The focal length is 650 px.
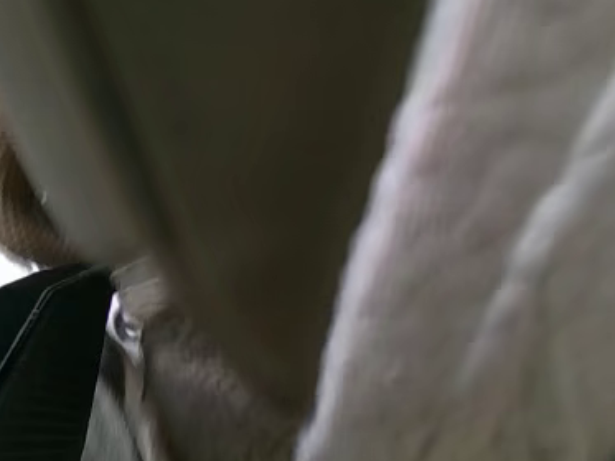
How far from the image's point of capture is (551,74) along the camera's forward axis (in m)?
0.084

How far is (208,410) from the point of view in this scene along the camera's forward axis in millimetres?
93

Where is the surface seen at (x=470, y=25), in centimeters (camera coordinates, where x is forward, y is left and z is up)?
(8.4, -2.1, 2.6)

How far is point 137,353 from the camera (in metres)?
0.094

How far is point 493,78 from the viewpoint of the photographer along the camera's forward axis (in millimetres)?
84

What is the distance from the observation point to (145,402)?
9.3cm

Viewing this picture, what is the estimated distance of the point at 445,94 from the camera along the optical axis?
8.5 cm

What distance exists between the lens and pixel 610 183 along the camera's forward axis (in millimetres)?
81

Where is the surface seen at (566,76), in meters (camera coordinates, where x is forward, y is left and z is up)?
(0.084, -0.033, 0.020)

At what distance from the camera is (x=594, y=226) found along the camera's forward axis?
0.261 ft

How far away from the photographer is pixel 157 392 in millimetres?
93

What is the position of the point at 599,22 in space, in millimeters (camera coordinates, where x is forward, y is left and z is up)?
(83, -37, 26)
